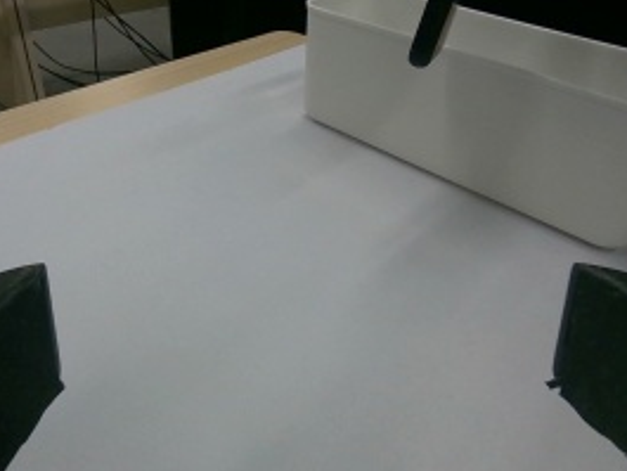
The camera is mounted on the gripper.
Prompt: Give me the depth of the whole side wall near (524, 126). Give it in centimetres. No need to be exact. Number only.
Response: 34

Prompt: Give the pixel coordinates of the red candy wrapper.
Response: Not found

